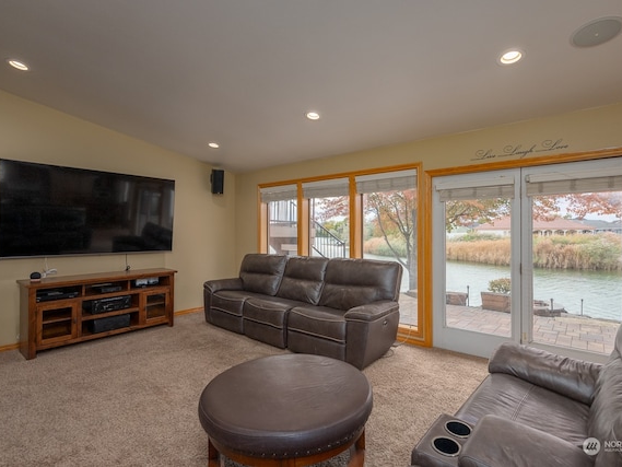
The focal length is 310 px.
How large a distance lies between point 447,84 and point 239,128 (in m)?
2.36

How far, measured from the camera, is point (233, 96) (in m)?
3.05

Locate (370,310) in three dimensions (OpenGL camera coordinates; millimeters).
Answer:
(562, -725, -2925)

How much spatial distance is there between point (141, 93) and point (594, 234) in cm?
447

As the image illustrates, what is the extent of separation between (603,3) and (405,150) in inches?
85.6

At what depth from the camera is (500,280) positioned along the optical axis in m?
3.16

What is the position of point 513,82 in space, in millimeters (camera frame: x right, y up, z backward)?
(1569, 1168, -2362)

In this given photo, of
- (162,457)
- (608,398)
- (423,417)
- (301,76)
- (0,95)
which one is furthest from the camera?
(0,95)

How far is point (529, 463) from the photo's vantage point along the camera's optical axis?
3.06ft

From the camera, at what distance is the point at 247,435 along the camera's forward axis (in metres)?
1.33

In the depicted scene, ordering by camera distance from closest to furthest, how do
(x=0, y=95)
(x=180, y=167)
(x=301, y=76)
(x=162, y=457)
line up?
(x=162, y=457)
(x=301, y=76)
(x=0, y=95)
(x=180, y=167)

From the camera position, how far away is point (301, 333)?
3.23 metres

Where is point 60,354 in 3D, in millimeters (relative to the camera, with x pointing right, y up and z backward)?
(-2639, -1281, -3351)

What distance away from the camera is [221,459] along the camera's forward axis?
1.71m

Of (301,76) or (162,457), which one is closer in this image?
(162,457)

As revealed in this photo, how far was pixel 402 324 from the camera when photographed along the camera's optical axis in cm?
384

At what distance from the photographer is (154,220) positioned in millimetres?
4504

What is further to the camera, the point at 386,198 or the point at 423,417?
the point at 386,198

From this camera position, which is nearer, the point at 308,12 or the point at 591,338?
the point at 308,12

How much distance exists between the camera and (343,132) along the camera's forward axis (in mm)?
3612

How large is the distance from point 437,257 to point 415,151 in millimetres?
1271

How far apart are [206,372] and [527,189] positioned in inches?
138

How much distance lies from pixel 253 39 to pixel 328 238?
2.95 m
